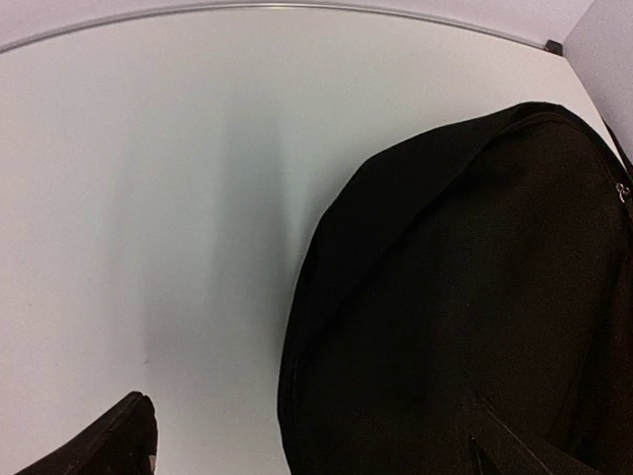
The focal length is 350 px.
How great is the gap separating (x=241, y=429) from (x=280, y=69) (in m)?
0.272

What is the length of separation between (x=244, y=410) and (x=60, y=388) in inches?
4.76

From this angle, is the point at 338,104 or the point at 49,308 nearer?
the point at 49,308

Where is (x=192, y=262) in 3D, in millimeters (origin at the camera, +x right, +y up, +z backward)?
(-76, -16, -206)

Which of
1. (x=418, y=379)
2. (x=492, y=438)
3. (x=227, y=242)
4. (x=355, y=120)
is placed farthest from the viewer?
(x=355, y=120)

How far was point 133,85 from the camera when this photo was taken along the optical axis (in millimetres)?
255

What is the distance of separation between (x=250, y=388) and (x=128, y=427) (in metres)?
0.110

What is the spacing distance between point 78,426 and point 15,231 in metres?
0.151

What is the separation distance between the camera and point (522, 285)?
0.626ft

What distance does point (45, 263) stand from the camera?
19.2cm

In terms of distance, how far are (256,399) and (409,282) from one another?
10.8 cm

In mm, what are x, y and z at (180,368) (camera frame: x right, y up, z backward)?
(-78, -76, -182)

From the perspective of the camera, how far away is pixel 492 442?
65mm

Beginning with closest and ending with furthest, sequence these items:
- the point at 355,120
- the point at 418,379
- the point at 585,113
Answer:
1. the point at 418,379
2. the point at 355,120
3. the point at 585,113

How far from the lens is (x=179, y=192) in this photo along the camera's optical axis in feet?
0.731

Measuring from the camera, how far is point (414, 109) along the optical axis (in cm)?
27.6

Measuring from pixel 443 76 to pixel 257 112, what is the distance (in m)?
0.183

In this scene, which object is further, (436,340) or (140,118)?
(140,118)

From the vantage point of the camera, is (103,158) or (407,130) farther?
(407,130)

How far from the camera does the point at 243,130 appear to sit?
0.811 ft

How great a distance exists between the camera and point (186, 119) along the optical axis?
246 mm

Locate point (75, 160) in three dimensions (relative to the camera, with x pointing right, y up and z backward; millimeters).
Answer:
(-187, 60, -223)

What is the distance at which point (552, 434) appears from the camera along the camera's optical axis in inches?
6.50
